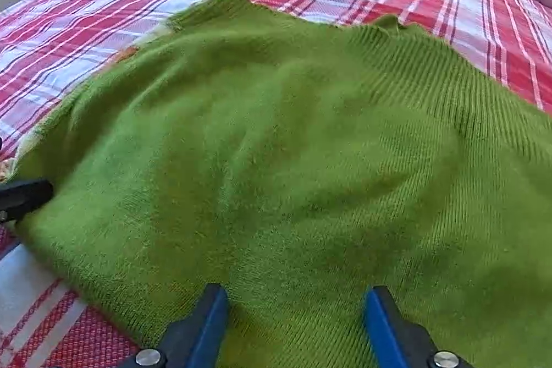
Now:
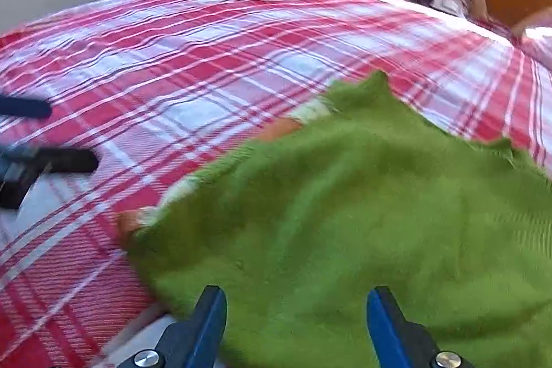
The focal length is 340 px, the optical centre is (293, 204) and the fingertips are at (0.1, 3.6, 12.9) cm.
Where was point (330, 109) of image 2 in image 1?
[172, 28]
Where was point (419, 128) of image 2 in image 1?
[273, 22]
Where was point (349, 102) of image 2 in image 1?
[195, 17]
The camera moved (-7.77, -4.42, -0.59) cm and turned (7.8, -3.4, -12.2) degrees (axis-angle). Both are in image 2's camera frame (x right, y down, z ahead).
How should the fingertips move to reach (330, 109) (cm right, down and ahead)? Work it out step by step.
In image 1: (172, 28)
Lens distortion: too large to triangulate
Depth by eye ~ 24.8 cm
Right of the camera ~ 2.8 cm
Down from the camera ~ -7.2 cm
From the fingertips = (right, down, depth) - fingertips = (2.8, -7.2, 24.8) - (0.1, 3.6, 12.9) = (2.7, -10.8, 11.9) cm
Would closing now pinch that exact spot? no
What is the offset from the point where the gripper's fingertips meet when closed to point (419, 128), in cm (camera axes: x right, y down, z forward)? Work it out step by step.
In image 1: (273, 22)
Lens distortion: too large to triangulate
Depth by eye ~ 26.9 cm
Right of the camera ~ 10.7 cm
Down from the camera ~ -6.5 cm
From the fingertips = (right, down, depth) - fingertips = (10.7, -6.5, 26.9) - (0.1, 3.6, 12.9) = (10.6, -10.1, 14.0) cm
Would closing now pinch that exact spot? no
